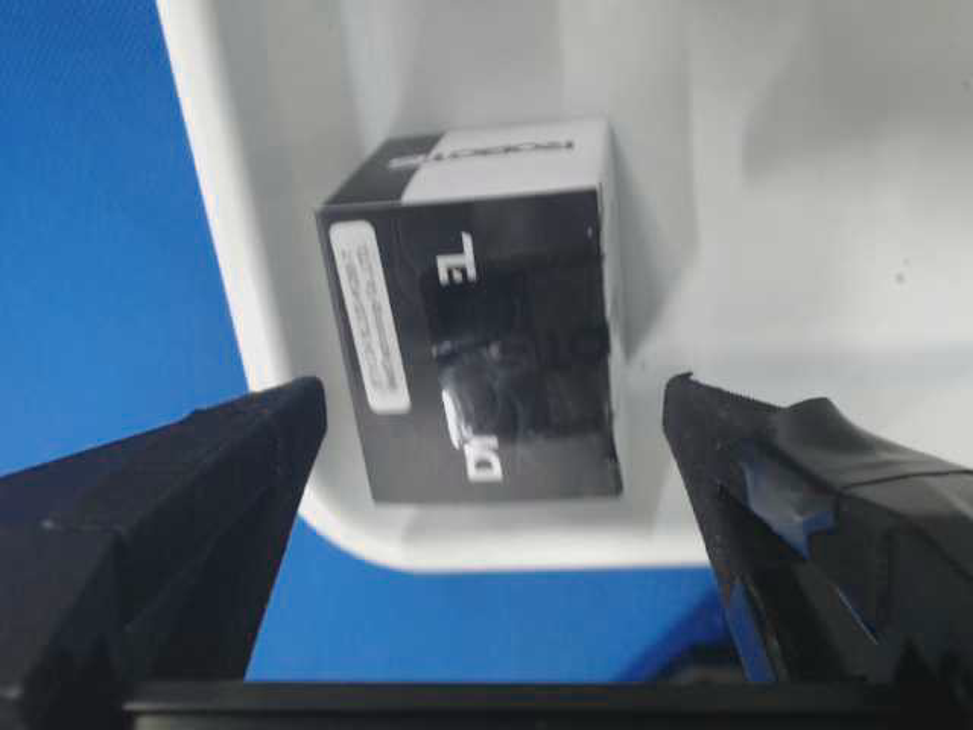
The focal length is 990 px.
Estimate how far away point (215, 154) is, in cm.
17.2
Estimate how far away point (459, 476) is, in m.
0.177
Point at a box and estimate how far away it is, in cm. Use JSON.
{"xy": [479, 312], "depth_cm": 16.3}
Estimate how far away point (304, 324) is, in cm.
19.6
